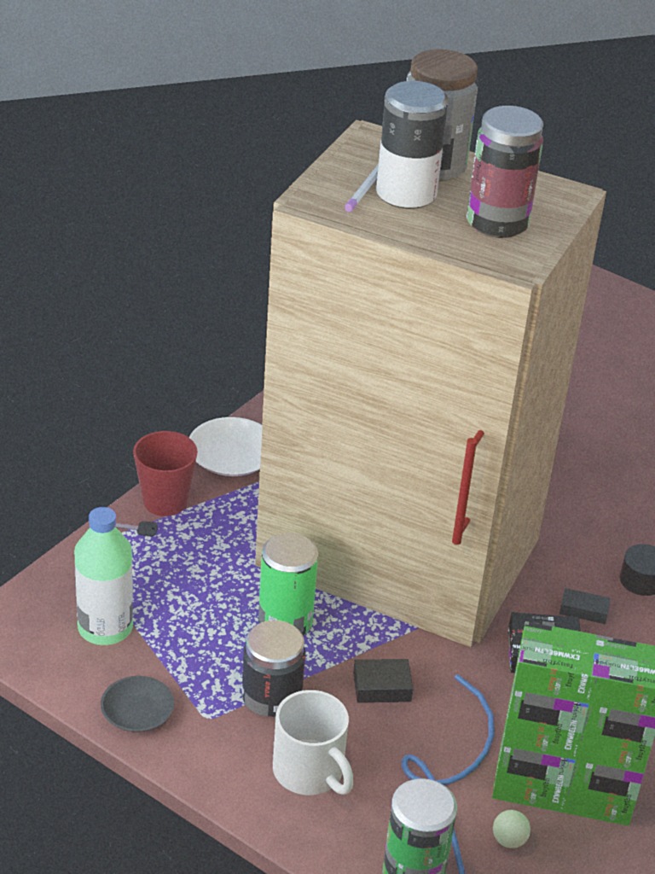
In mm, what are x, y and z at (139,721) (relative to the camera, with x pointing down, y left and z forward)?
(323, 213, 1903)

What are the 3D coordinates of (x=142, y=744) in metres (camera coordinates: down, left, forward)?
(0.345, 0.208, 1.883)

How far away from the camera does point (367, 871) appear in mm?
1769

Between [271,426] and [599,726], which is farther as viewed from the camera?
[271,426]

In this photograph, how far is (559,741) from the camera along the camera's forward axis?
69.94 inches

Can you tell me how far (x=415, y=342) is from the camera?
1802 mm

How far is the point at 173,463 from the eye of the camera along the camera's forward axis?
219.8 centimetres

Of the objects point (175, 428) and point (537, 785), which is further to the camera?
point (175, 428)

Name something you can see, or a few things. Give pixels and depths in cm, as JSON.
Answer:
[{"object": "box", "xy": [577, 724], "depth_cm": 175.5}, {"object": "can", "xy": [420, 829], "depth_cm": 167.0}]

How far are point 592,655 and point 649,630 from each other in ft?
1.203

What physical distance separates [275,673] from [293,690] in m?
0.043

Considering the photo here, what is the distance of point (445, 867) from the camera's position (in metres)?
1.736

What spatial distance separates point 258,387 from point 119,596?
5.285 feet

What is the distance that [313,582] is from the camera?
6.493 ft

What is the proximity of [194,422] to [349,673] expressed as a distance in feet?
4.941

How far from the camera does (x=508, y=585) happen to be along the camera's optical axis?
2097mm

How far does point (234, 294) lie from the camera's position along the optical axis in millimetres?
3797

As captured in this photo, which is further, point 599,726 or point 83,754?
point 83,754
